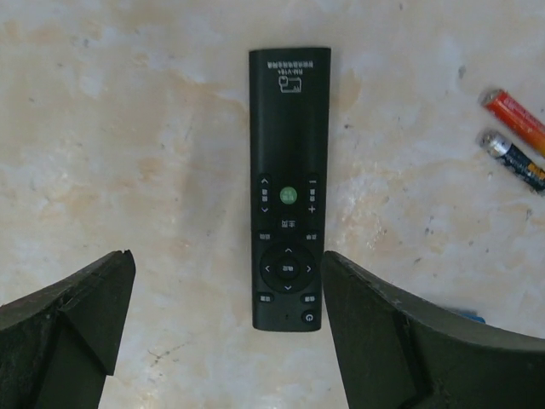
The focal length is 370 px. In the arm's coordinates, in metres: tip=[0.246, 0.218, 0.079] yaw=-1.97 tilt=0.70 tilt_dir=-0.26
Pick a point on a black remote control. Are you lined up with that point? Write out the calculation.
Black remote control: at (287, 70)
Where the gripper would land if it went straight down: (238, 223)
Offset right in the picture: about 0.024 m
Offset up in the picture: about 0.081 m
Picture right, in the arm's axes = (cos(yaw), sin(yaw)) = (cos(-1.97), sin(-1.97)) = (-0.389, -0.921)
Picture up, in the arm's axes = (-sin(yaw), cos(yaw)) = (0.921, -0.389)
Move = offset right * picture right + offset up * picture up = 0.024 * (-0.389, -0.921) + 0.081 * (0.921, -0.389) = (0.065, -0.054) m
New position = tip + move = (0.246, 0.218) + (0.065, -0.054) = (0.311, 0.164) m
Distance to move = sqrt(0.065^2 + (-0.054)^2) = 0.085 m
Lined up (within 0.02 m)? 0.085 >= 0.02, so no
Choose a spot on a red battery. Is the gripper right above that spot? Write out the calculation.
Red battery: at (500, 104)
Where the gripper would land if it went straight down: (238, 223)
Offset right in the picture: about 0.127 m
Offset up in the picture: about 0.067 m
Picture right, in the arm's axes = (cos(yaw), sin(yaw)) = (cos(-1.97), sin(-1.97)) = (-0.389, -0.921)
Picture up, in the arm's axes = (-sin(yaw), cos(yaw)) = (0.921, -0.389)
Move = offset right * picture right + offset up * picture up = 0.127 * (-0.389, -0.921) + 0.067 * (0.921, -0.389) = (0.012, -0.143) m
New position = tip + move = (0.246, 0.218) + (0.012, -0.143) = (0.258, 0.075) m
Distance to move = sqrt(0.012^2 + (-0.143)^2) = 0.144 m
Lined up (within 0.02 m)? 0.144 >= 0.02, so no
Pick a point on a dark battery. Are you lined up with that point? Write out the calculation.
Dark battery: at (495, 142)
Where the gripper would land if it went straight down: (238, 223)
Offset right in the picture: about 0.127 m
Offset up in the picture: about 0.048 m
Picture right, in the arm's axes = (cos(yaw), sin(yaw)) = (cos(-1.97), sin(-1.97)) = (-0.389, -0.921)
Picture up, in the arm's axes = (-sin(yaw), cos(yaw)) = (0.921, -0.389)
Move = offset right * picture right + offset up * picture up = 0.127 * (-0.389, -0.921) + 0.048 * (0.921, -0.389) = (-0.005, -0.136) m
New position = tip + move = (0.246, 0.218) + (-0.005, -0.136) = (0.241, 0.082) m
Distance to move = sqrt((-0.005)^2 + (-0.136)^2) = 0.136 m
Lined up (within 0.02 m)? 0.136 >= 0.02, so no
